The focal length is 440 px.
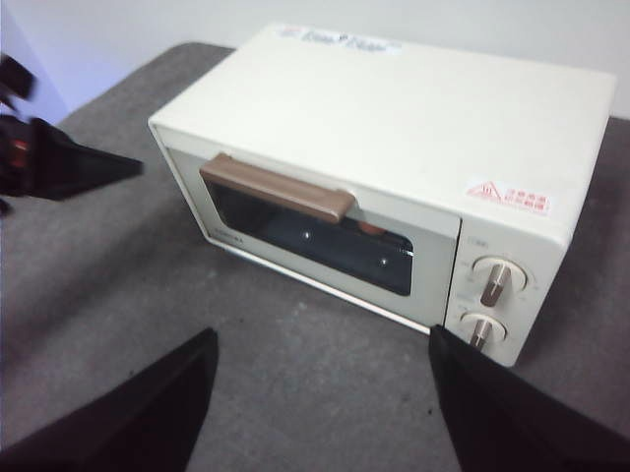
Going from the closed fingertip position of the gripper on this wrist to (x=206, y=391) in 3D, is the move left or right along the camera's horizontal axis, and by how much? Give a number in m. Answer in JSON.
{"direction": "left", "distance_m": 0.030}

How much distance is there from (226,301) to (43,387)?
0.670ft

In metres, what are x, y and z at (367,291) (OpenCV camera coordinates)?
(0.045, 0.057, 0.441)

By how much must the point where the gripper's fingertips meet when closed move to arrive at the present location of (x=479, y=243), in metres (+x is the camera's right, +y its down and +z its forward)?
(0.107, -0.024, 0.183)

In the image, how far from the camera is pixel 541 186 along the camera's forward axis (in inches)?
11.89

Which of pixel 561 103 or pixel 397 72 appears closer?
pixel 561 103

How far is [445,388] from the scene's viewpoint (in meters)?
0.108

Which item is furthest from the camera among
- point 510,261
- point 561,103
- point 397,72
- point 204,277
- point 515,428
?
point 204,277

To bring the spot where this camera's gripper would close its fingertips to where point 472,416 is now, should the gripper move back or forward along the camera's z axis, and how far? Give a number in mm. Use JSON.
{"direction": "back", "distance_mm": 29}

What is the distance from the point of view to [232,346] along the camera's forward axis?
1.551 ft

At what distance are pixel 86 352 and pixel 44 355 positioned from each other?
0.156 feet

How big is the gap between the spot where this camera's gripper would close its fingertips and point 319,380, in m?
0.335

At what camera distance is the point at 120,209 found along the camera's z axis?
0.637 m

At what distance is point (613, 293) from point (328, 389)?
31.3cm

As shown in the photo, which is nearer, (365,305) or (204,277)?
(365,305)

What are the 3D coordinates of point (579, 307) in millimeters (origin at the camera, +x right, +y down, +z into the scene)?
(264, 75, 459)

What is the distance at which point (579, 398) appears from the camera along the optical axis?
0.400 meters

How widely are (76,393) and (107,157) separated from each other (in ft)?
0.807

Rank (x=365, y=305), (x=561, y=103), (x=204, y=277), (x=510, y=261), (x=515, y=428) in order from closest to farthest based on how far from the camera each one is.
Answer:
(x=515, y=428) < (x=510, y=261) < (x=561, y=103) < (x=365, y=305) < (x=204, y=277)

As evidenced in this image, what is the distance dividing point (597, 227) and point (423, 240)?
309mm

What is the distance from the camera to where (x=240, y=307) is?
0.505m

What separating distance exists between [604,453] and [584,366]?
0.417m

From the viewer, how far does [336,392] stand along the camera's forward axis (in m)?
0.428

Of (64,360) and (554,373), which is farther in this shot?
(64,360)

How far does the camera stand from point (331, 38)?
47.4cm

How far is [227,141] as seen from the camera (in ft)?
1.237

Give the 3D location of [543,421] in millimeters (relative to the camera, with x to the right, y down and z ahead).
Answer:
(37, 31, 75)
